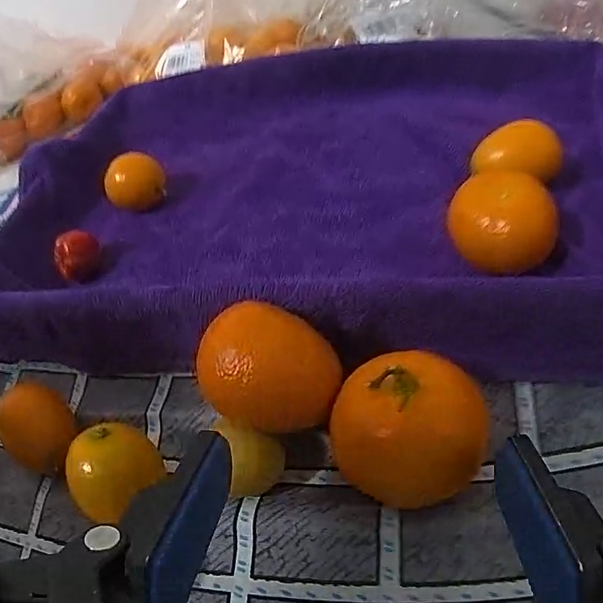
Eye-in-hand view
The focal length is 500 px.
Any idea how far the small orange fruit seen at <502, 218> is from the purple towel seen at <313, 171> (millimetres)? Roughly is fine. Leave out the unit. 115
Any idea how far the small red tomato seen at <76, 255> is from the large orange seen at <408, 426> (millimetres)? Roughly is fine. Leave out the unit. 178
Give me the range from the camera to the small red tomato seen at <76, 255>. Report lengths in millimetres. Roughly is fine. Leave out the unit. 205
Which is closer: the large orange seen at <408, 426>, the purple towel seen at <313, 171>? large orange
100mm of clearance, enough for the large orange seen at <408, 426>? yes
